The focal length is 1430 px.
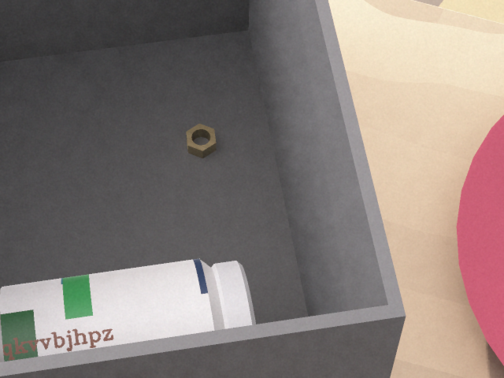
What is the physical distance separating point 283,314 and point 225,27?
188mm

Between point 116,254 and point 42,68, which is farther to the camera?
point 42,68

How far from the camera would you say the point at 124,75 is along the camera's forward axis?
2.750ft

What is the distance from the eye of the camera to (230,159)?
2.659ft

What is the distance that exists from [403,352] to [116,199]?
0.589 ft

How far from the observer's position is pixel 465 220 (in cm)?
77.1

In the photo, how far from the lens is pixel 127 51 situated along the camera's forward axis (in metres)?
0.85

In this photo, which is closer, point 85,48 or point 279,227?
point 279,227

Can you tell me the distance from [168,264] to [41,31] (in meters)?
0.20

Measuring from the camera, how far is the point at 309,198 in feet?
2.28

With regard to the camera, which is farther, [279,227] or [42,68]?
[42,68]

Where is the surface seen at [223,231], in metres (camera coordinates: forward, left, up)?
(0.787, 0.016, -0.023)

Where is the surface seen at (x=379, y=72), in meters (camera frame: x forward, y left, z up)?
(0.846, -0.076, 0.069)

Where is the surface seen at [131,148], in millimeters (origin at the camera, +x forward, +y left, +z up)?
(813, 69, 23)

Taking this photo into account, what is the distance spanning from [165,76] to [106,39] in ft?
0.14

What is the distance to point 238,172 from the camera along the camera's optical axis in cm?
80.6

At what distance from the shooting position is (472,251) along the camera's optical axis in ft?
2.50

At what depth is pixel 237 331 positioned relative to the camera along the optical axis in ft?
1.71

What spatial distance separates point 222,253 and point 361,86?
0.456 ft

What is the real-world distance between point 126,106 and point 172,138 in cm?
3.4

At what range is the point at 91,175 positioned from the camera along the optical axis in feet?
2.64
